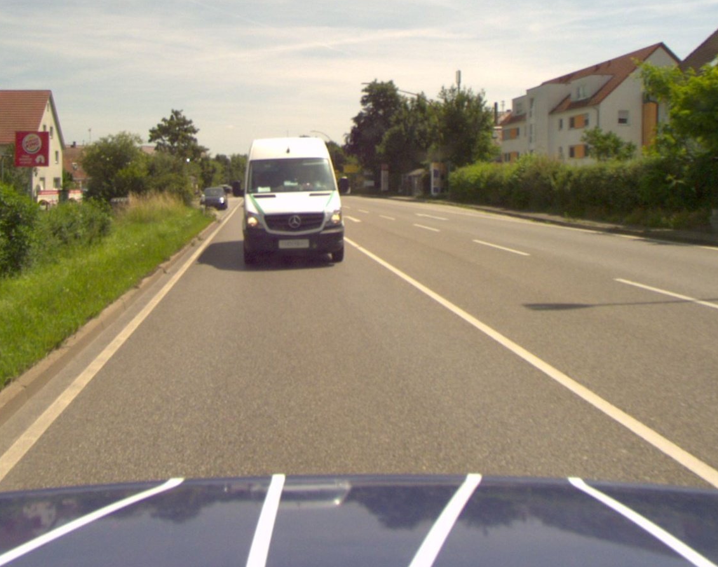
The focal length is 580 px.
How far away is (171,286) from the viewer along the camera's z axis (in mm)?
9451

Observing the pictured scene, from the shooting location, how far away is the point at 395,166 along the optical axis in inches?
2581

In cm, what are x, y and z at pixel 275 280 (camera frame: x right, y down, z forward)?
(-148, -6, 997)

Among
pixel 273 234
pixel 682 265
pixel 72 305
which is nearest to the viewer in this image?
pixel 72 305

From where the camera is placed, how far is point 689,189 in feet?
54.4

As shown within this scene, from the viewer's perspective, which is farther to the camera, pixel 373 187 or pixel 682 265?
pixel 373 187

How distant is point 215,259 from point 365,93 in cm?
6413

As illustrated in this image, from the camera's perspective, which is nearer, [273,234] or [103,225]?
[273,234]

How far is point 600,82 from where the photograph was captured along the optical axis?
5407cm

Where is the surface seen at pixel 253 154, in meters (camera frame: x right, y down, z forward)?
(-2.26, -2.69, 11.78)

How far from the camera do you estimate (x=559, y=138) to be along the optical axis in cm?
5978

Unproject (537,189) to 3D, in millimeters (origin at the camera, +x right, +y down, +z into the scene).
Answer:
(7520, -4133, 25797)

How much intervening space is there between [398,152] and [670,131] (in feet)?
144

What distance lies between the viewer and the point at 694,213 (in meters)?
16.7

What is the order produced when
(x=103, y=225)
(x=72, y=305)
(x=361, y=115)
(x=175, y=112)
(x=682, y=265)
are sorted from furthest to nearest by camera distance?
(x=361, y=115)
(x=175, y=112)
(x=103, y=225)
(x=682, y=265)
(x=72, y=305)

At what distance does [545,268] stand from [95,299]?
7749 millimetres

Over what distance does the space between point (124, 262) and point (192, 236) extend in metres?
5.75

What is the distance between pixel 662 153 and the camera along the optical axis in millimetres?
16575

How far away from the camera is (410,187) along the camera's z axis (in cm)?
6031

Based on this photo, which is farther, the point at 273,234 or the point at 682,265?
the point at 682,265

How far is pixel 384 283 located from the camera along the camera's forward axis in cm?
971

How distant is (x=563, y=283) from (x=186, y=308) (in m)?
5.77

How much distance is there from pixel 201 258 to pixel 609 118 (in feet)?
161
